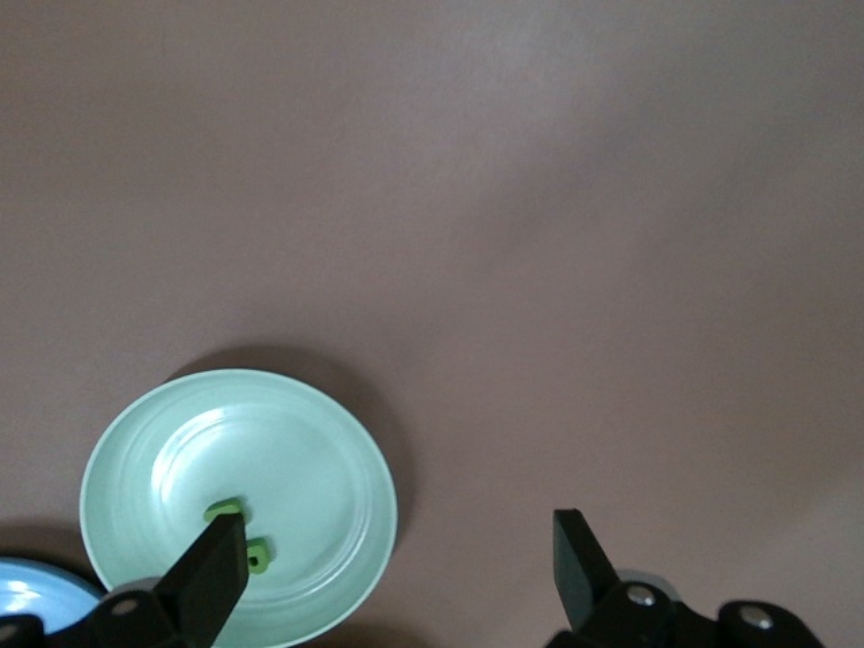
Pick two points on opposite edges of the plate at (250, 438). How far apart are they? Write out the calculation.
Real size ≈ 19.7 cm
Edge pixels: (105, 432), (379, 577)
Size in pixels = √((379 - 105)² + (577 - 432)²) = 310 px
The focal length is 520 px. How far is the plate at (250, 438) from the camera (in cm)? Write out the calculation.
Depth = focal length · real size / size in pixels = 520 · 19.7 / 310 = 33.0 cm
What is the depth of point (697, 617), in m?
0.105
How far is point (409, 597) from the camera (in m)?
0.385
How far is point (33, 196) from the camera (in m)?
0.315
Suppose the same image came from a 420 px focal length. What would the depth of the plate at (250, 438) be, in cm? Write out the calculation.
Depth = focal length · real size / size in pixels = 420 · 19.7 / 310 = 26.7 cm
